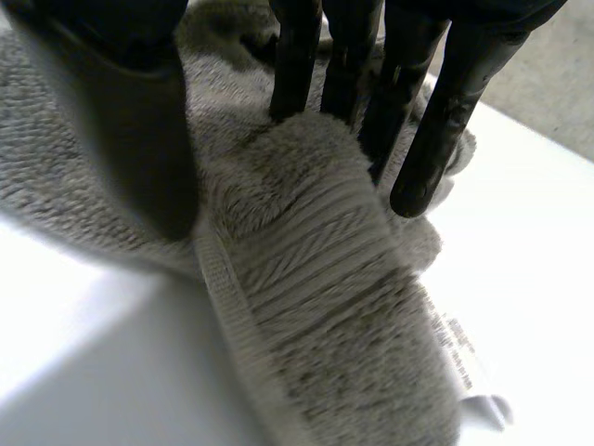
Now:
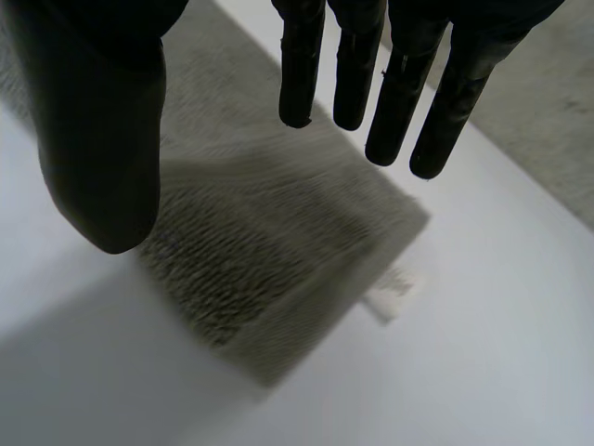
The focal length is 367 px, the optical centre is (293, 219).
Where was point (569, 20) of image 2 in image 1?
out of view
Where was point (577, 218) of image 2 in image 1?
out of view
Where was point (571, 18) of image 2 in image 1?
out of view
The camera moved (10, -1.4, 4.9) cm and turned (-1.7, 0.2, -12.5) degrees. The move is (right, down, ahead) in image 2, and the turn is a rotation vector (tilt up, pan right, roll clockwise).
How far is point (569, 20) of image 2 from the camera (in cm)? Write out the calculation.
In image 1: out of view, so can't triangulate
Depth by eye ≈ 49.0 cm
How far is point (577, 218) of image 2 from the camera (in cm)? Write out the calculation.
In image 1: out of view, so can't triangulate
Depth by eye ≈ 55.1 cm
